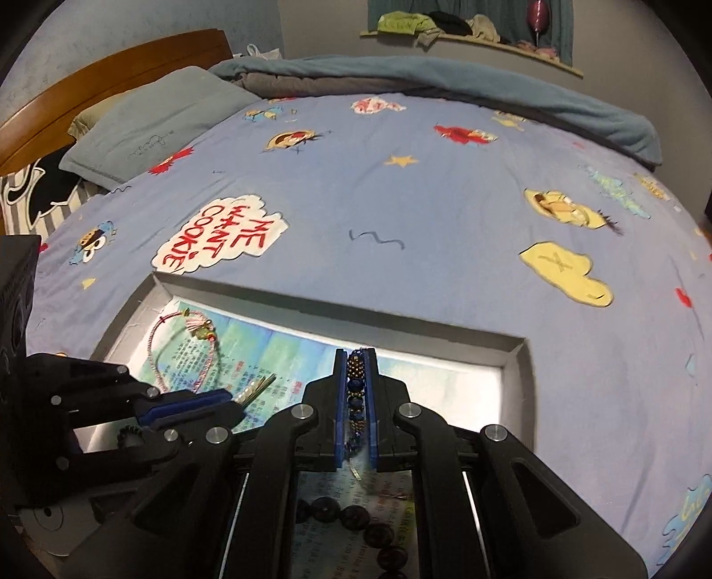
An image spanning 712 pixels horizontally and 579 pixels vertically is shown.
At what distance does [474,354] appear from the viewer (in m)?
0.142

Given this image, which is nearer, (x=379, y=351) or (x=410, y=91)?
(x=379, y=351)

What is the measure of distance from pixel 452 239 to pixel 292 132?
449 mm

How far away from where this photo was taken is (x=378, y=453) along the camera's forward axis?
66 mm

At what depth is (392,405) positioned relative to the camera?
8.5cm

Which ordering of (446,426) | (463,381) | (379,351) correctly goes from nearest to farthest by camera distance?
(446,426) → (463,381) → (379,351)

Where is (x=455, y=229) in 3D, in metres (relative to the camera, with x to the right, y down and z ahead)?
(0.099, -0.060, 0.245)

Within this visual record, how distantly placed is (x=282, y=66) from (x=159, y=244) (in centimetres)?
95.8

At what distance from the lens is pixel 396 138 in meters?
0.434

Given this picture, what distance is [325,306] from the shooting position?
15.6cm

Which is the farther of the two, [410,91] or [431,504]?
[410,91]

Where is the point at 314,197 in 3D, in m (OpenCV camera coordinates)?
(-0.045, -0.112, 0.308)

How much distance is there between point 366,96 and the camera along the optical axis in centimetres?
69.6

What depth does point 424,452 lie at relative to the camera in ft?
0.201

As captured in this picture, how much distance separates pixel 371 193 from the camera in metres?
0.303

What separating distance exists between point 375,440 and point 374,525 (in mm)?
73
